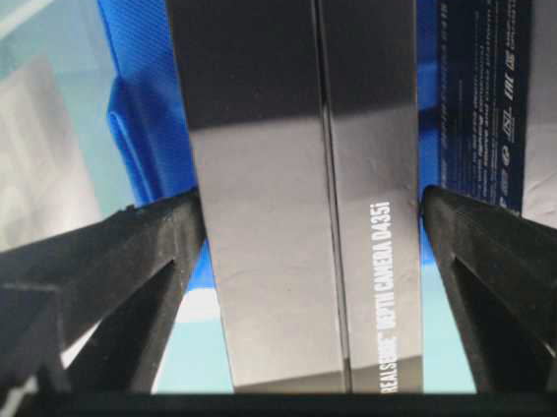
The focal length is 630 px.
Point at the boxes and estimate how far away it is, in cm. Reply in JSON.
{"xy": [296, 162], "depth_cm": 14.5}
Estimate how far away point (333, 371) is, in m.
0.171
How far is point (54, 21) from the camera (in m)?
0.163
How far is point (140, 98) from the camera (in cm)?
19.8
